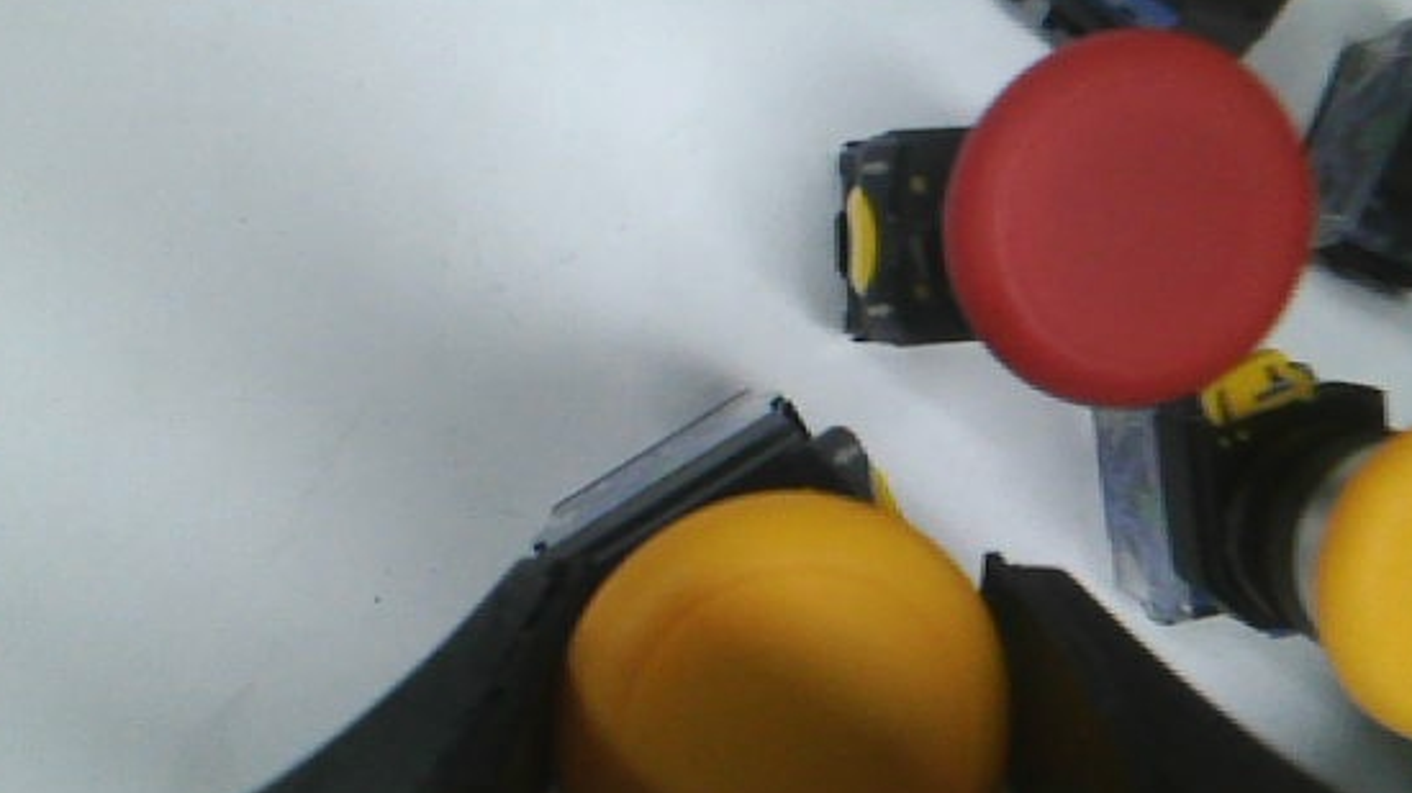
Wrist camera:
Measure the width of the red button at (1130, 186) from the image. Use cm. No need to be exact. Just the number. 4
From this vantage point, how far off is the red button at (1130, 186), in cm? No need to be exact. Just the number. 13
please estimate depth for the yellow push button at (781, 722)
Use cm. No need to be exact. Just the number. 10
